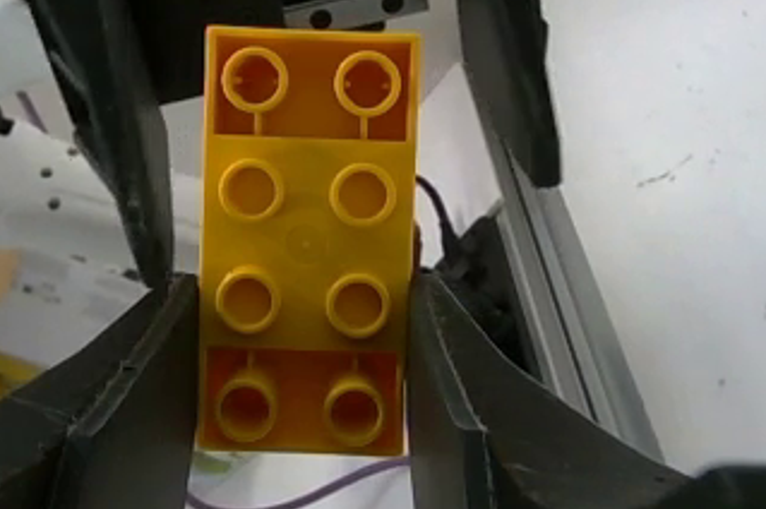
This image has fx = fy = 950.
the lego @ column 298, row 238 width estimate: 3 centimeters
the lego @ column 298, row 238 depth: 14 centimeters
